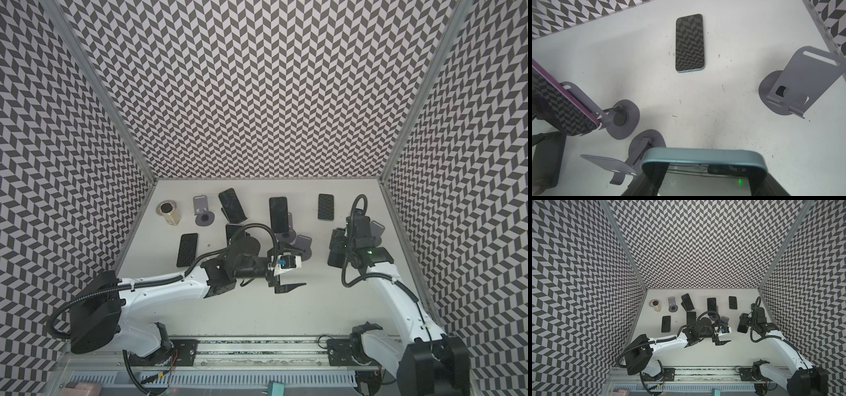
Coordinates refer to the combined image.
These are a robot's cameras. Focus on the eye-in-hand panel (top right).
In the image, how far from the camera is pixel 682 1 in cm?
35.4

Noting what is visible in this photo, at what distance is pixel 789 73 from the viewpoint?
156 mm

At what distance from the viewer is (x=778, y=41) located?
0.252 metres

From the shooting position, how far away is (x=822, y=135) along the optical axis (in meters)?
0.184

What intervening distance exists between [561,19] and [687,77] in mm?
477

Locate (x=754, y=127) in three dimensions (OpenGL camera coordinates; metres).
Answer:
(0.126, -0.053, -0.213)

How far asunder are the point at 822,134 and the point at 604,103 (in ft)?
1.516

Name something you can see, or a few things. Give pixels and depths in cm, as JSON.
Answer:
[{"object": "loaded stand", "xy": [629, 126], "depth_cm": 27.3}]

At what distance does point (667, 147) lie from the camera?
6.9 cm

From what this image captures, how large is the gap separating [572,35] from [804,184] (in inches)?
27.00

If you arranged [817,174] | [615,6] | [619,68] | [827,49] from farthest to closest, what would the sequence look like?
1. [615,6]
2. [619,68]
3. [827,49]
4. [817,174]

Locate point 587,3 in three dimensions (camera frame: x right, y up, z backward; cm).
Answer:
(-30.4, 26.7, -39.4)

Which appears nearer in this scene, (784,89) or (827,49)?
(784,89)

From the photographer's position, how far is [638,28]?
0.360m

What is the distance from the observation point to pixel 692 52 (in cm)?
28.3

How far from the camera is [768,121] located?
0.210m

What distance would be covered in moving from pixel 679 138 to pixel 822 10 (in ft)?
1.430

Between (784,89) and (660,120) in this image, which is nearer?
(784,89)
